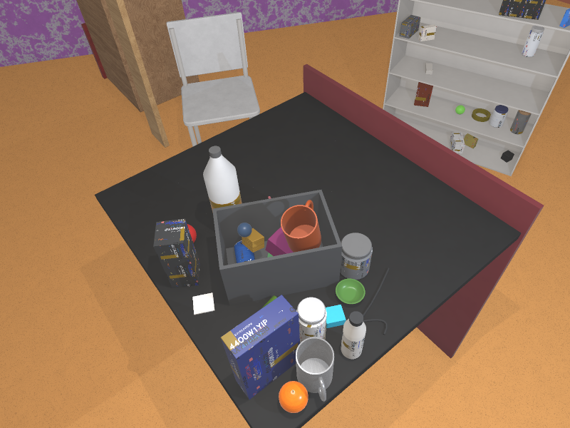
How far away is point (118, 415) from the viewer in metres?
1.81

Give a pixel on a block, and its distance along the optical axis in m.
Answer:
(335, 316), 1.075 m

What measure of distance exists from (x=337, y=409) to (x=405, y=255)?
35.83 inches

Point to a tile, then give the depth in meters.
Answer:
[203, 303], 1.142 meters

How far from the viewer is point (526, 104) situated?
7.751ft

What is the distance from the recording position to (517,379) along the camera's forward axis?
1834 millimetres

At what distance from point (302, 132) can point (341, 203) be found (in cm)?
38.9

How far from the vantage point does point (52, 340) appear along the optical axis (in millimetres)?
2055

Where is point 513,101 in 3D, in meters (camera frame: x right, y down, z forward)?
(1.276, -0.627, 2.385)

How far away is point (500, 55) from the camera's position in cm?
228.5

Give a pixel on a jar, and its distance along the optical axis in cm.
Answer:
(355,255), 109.3 cm

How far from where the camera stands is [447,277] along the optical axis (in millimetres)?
1164

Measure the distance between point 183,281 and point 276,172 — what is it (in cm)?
51.5

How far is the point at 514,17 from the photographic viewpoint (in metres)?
2.09

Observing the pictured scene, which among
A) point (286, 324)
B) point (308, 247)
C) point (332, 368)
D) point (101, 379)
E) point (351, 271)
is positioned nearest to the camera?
point (286, 324)

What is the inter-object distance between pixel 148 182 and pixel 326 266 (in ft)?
2.40

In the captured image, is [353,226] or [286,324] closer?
[286,324]

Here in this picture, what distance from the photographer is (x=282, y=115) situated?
168.9cm

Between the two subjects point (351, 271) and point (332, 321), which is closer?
point (332, 321)

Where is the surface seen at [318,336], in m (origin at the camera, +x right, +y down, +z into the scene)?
(0.078, 0.281, 0.982)
